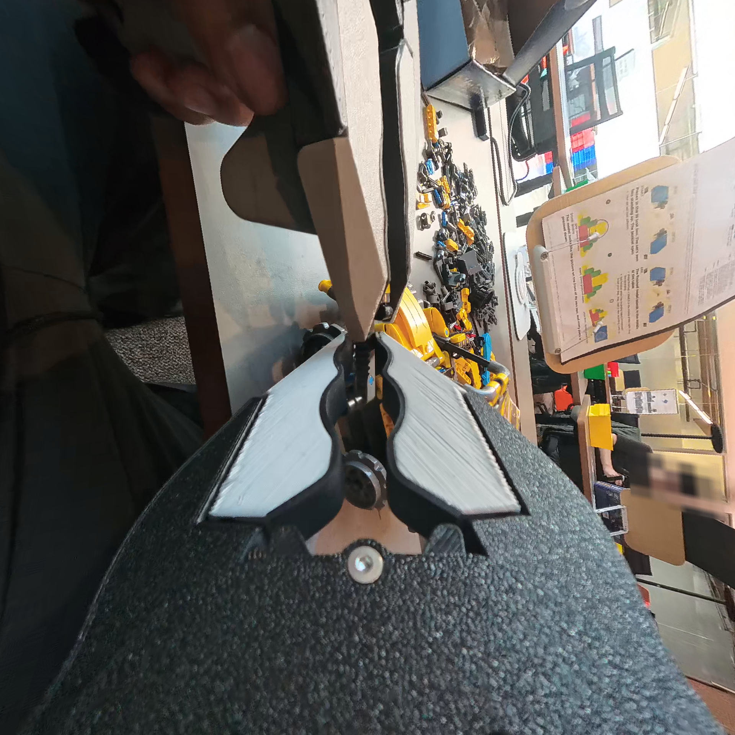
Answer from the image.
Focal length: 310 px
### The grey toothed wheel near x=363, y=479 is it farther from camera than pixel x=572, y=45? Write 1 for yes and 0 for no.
0

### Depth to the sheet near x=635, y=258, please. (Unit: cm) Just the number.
53.0

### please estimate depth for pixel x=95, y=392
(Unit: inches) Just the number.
7.1

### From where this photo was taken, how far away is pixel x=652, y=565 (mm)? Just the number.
4639

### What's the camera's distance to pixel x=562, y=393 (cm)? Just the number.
420.5

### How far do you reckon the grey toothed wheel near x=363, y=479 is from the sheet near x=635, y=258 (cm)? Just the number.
63.1

